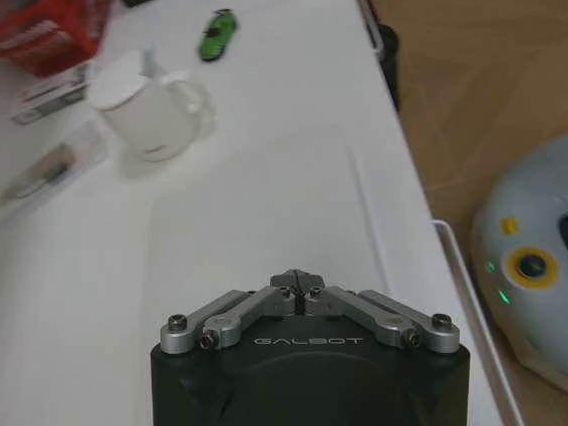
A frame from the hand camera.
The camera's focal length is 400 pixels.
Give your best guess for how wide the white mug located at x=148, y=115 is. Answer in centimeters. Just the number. 10.3
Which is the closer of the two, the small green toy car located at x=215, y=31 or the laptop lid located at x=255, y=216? laptop lid
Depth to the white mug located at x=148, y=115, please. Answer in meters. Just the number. 0.410
